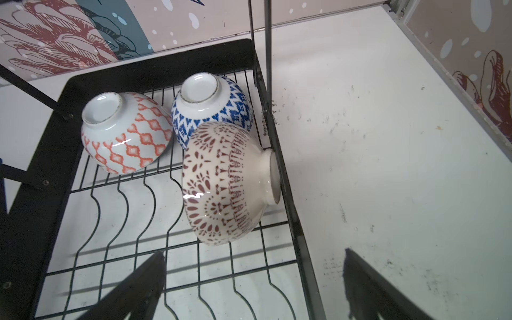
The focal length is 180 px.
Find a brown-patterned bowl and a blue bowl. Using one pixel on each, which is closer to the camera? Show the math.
Brown-patterned bowl: pixel (221, 188), depth ≈ 13.2 cm
Blue bowl: pixel (221, 111), depth ≈ 21.2 cm
Depths: 13.2 < 21.2
Closer to the camera: brown-patterned bowl
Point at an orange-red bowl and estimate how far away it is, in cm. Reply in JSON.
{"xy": [130, 138], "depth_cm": 21.7}
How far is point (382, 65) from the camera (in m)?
0.310
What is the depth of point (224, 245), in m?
0.196
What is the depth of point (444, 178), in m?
0.223
